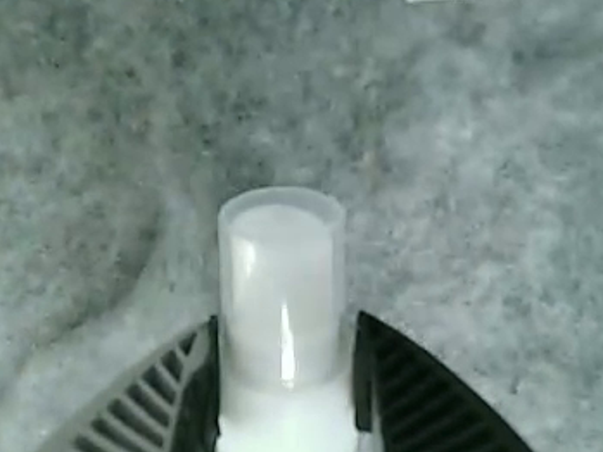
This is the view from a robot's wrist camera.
the spot at (50, 390) observed depth: 15.9 centimetres.
dist the spot at (50, 390) to the spot at (517, 18): 11.4 centimetres.
the spot at (171, 252) camera depth: 15.1 centimetres.
range to the spot at (31, 113): 14.1 centimetres.
the spot at (441, 304) z distance from camera: 15.7 centimetres.
